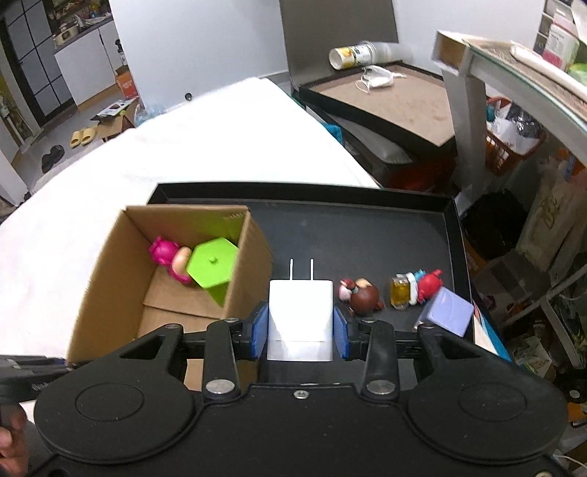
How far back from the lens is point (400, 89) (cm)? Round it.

61 cm

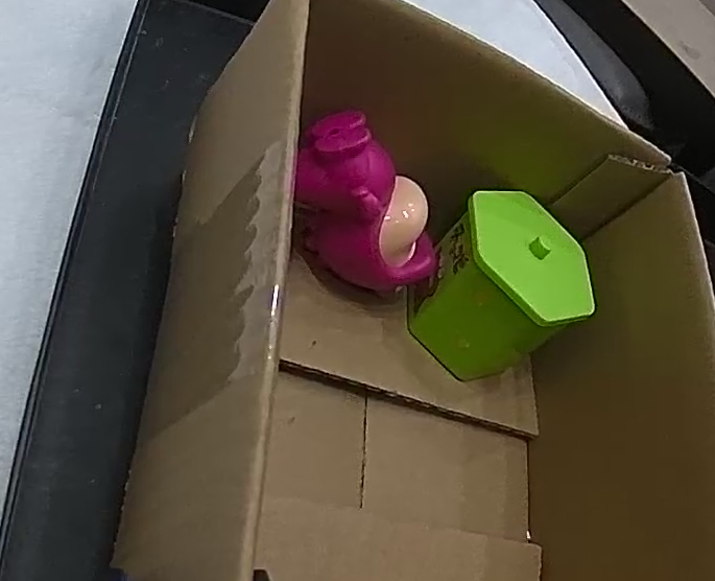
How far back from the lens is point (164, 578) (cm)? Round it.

14 cm

